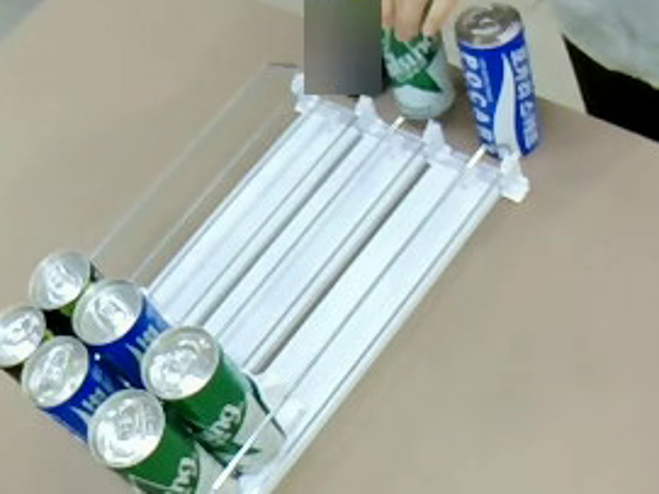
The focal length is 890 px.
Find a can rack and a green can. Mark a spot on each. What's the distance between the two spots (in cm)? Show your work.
Can rack: pixel (307, 247), depth ≈ 72.9 cm
Green can: pixel (134, 441), depth ≈ 52.6 cm
Offset across the image ≈ 17.8 cm
Depth offset = 72.9 - 52.6 = 20.3 cm
Distance = √(offset across the image² + depth offset²) = √(17.8² + 20.3²) = 27.0 cm
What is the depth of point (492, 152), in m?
0.707
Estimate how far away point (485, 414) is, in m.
0.610
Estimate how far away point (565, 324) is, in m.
0.620
